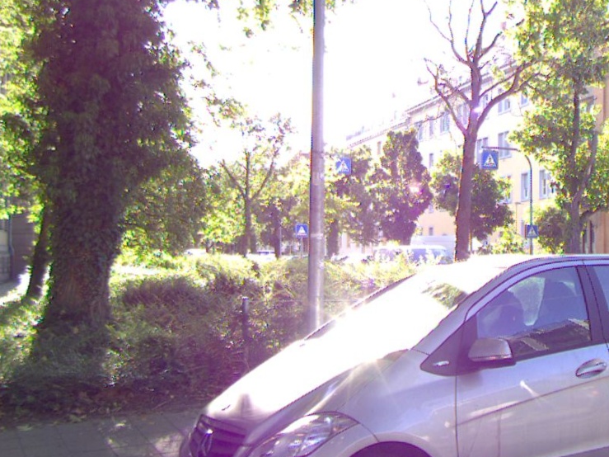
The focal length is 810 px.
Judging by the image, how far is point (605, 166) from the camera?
1238 inches

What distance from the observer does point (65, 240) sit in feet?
33.2

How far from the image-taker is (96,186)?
10203 millimetres

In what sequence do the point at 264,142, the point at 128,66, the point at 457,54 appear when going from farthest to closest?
1. the point at 264,142
2. the point at 457,54
3. the point at 128,66

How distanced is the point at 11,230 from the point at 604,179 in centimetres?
2693

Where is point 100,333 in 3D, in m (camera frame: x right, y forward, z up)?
(-2.20, 9.29, -1.11)

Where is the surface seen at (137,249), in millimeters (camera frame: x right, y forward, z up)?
(-5068, 25983, -628)

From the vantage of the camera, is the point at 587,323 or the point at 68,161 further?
the point at 68,161

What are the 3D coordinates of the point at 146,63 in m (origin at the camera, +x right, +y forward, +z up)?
(-1.97, 10.68, 2.02)

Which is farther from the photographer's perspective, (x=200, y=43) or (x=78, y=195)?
(x=200, y=43)

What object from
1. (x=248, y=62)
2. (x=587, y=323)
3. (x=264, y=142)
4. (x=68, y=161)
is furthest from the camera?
(x=264, y=142)

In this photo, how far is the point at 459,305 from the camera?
4180 millimetres

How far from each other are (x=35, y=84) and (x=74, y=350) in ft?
11.0

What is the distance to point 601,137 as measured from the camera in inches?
1255

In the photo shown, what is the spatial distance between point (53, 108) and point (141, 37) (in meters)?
1.41

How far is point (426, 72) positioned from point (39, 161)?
10673 mm

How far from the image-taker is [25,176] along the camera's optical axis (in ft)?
33.7

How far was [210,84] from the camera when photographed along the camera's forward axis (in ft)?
69.3

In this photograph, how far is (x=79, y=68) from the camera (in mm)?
9724

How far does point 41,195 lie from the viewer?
33.8ft

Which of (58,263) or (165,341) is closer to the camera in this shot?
(165,341)

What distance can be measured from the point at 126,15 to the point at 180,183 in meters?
10.9

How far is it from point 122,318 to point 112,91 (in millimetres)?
2568
